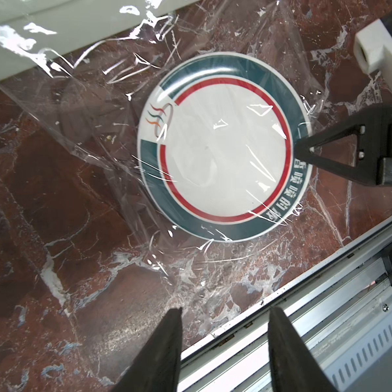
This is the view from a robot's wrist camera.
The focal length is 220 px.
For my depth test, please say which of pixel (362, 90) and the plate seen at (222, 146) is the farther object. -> pixel (362, 90)
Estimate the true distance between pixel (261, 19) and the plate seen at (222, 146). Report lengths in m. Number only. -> 0.175
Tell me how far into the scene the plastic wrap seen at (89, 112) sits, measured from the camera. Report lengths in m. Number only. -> 0.227
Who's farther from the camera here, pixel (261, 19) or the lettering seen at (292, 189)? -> pixel (261, 19)
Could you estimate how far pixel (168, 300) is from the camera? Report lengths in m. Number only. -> 0.229
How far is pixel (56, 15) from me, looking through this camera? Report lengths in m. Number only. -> 0.228
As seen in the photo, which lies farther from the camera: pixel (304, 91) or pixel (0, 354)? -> pixel (304, 91)
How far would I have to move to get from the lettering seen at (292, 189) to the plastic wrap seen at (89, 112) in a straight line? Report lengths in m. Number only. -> 0.220
